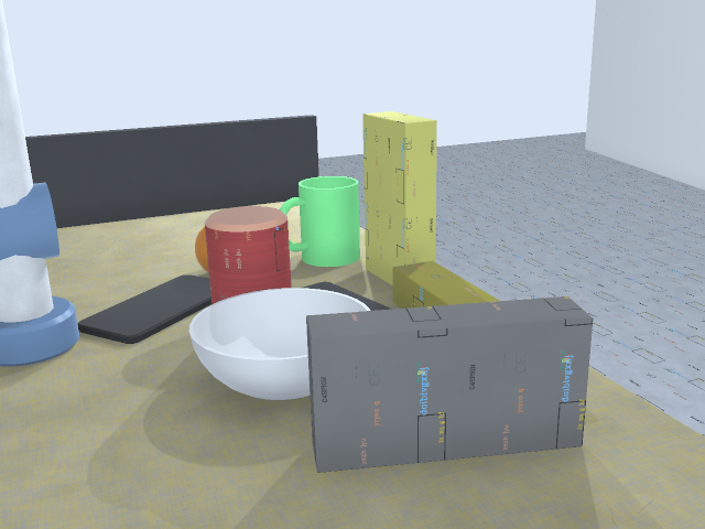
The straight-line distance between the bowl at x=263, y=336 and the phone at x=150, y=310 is 15 centimeters.
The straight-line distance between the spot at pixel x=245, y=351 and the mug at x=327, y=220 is 26 centimeters.
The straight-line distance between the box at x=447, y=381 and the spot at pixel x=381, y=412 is 5 centimeters.
